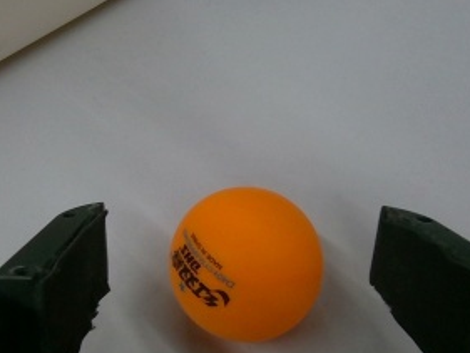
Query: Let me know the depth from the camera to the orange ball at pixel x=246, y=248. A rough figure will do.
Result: roughly 8 cm
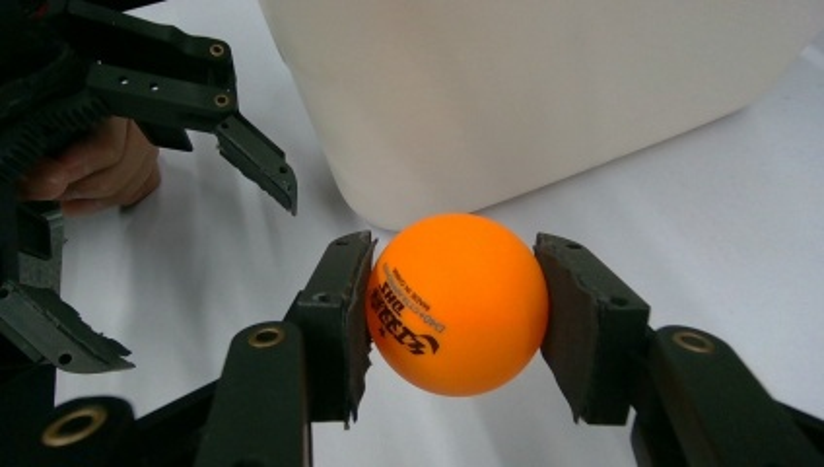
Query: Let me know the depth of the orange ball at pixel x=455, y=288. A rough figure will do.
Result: roughly 7 cm
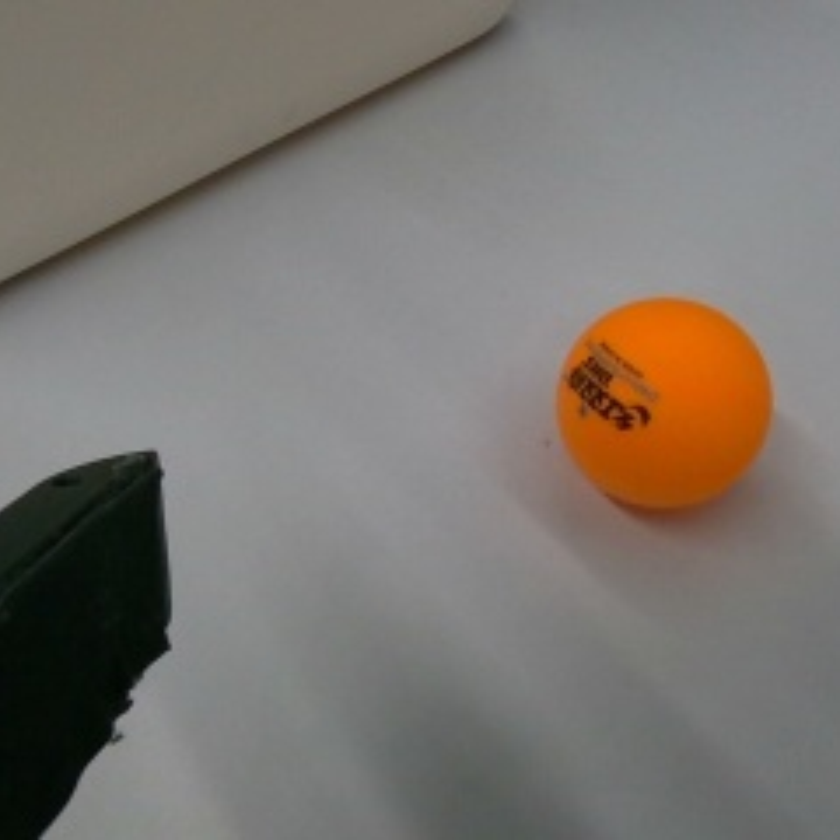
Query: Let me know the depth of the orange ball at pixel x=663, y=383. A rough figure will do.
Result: roughly 13 cm
